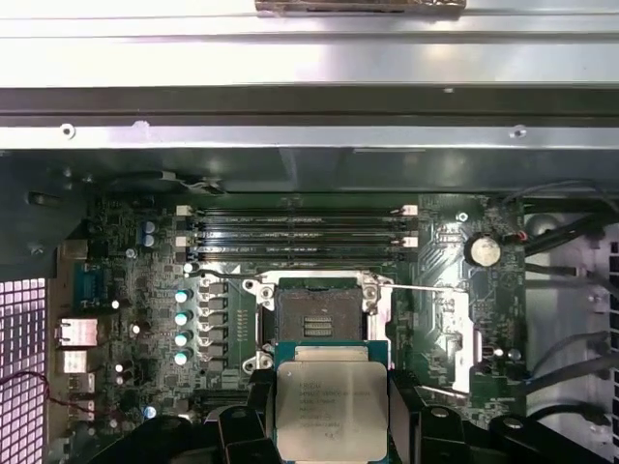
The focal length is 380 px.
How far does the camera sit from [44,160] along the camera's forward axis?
0.178m

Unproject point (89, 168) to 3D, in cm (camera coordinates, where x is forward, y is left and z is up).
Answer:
(19.7, 11.4, 3.5)

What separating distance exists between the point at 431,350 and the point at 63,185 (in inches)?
9.70

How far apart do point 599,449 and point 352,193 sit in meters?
0.256

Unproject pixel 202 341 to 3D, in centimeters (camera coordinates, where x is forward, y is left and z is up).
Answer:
(26.2, 7.3, -7.2)

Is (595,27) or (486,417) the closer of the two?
(486,417)

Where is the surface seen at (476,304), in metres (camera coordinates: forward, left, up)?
(0.264, -0.116, -0.047)

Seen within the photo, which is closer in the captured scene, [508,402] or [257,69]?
[508,402]

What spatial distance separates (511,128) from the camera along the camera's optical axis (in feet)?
0.382

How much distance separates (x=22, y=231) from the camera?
0.181m

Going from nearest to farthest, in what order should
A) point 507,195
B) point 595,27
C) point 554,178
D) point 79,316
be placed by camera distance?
point 554,178 → point 79,316 → point 507,195 → point 595,27

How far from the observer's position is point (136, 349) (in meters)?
0.264

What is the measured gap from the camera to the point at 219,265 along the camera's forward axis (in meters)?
0.265

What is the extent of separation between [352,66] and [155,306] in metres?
0.227

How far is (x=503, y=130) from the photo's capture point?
0.382 feet

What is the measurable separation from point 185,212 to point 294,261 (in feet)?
0.260

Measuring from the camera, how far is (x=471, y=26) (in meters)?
0.289

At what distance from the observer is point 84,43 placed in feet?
0.945

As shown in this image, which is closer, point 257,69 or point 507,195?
point 507,195

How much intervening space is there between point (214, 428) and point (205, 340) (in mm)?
166

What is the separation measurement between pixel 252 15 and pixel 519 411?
34.6cm

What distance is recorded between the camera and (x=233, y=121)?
0.381 ft

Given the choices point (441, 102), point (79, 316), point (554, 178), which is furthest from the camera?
point (79, 316)
